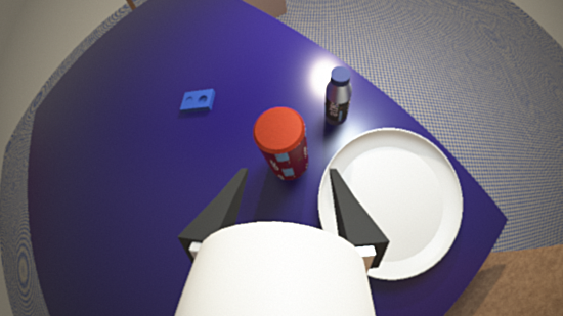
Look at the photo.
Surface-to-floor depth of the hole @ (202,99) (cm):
0.9
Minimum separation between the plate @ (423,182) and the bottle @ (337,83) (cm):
4.5
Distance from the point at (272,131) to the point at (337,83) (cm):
11.9
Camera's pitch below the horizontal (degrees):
67
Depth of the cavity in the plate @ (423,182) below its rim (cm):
2.3
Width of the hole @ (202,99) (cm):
2.4
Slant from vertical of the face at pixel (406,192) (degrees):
90
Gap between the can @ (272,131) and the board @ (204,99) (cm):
17.4
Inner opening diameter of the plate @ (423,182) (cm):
24.1
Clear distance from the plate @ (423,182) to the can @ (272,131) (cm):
3.2
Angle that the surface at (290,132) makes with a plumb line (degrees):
90
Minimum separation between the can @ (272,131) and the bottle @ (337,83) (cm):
7.0
